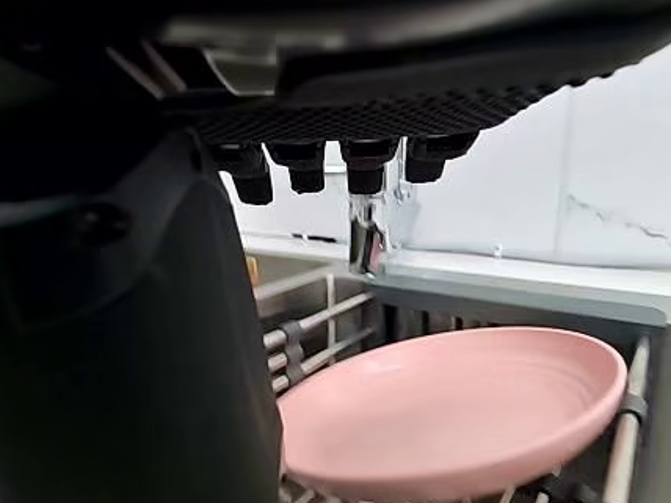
does the point at (251, 329) sit closer to the lens than the point at (303, 461) does
Yes.

For the point at (331, 444) and the point at (358, 332), whose distance to the camera is larger?
The point at (358, 332).

Estimate depth: the plate at (452, 411). Answer in inches.
10.7 inches.

